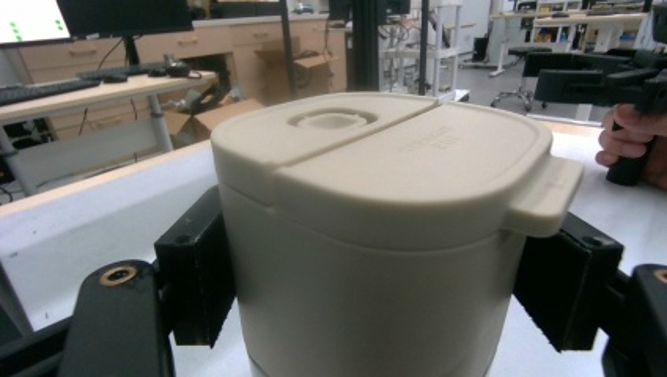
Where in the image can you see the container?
(378, 236)

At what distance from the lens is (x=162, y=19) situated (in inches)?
59.67

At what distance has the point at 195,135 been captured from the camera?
2125 mm

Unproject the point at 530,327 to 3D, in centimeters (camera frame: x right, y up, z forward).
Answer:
(10.5, -7.4, 18.0)

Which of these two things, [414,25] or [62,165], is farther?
[414,25]

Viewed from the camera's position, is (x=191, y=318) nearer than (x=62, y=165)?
Yes

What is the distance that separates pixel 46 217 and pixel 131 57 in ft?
5.100

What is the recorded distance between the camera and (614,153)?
0.302 meters

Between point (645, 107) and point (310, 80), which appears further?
point (310, 80)

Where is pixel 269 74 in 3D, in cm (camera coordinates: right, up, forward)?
(-51.7, 93.8, 279.7)

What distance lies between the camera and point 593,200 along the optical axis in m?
0.295

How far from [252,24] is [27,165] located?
186.4 cm

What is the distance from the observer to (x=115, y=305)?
0.190 ft

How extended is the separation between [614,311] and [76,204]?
40.4 cm

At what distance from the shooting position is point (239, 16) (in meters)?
2.642

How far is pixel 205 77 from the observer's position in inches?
53.15

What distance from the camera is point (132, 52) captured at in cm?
155.0

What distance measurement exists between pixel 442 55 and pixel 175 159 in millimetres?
2365
